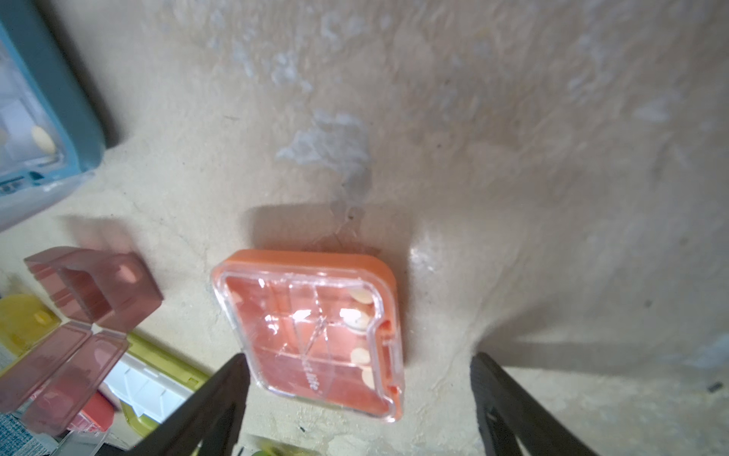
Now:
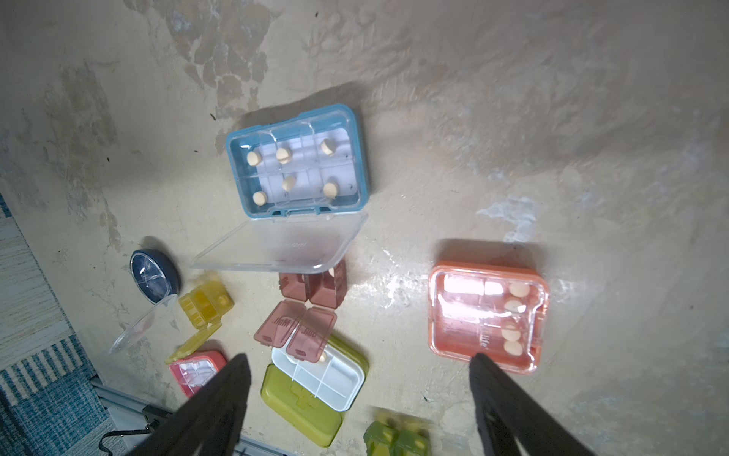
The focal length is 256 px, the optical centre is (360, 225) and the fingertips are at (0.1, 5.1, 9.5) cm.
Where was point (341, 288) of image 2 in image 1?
[133, 301]
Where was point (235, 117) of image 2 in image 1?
out of view
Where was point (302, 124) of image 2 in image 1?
out of view
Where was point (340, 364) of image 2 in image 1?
[179, 398]
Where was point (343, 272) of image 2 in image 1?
[143, 274]
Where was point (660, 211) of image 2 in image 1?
[594, 110]
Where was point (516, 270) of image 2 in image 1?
[343, 261]
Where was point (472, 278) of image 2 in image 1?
[273, 281]
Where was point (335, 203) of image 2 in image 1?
[53, 163]
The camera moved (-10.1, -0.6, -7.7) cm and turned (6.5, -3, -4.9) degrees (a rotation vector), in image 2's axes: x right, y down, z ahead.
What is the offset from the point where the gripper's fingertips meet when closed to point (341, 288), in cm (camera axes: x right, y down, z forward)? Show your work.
In image 1: (133, 301)
Lens distortion: small
With the camera's turn undone = (133, 301) rotated by (-6.5, 3, 4.9) degrees = (142, 310)
Disparity in x = 142 - 341 = -199 px
Pixels from centre = 142 - 360 = -218 px
Depth = (focal length * move right - pixels from centre * move ahead) / disparity = (256 * (-10.1) - (-218) * (-7.7)) / (-199) = (-2585.6 - 1678.6) / (-199) = -4264.2 / (-199) = 21.4 cm
Right of the camera ~ -1.6 cm
Down from the camera ~ 4.9 cm
Offset = (right, down, depth) - fingertips = (-1.6, 4.9, 21.4) - (0.1, 5.1, 9.5) = (-1.7, -0.2, 11.9) cm
Between the fingers? no
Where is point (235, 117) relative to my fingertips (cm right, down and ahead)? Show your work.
In image 1: out of view, so can't triangulate
Depth by eye ~ 21.8 cm
Right of the camera ~ -10.6 cm
Down from the camera ~ -8.6 cm
Offset = (right, down, depth) - fingertips = (-10.6, -8.6, 21.8) - (0.1, 5.1, 9.5) = (-10.7, -13.7, 12.3) cm
Between the fingers? no
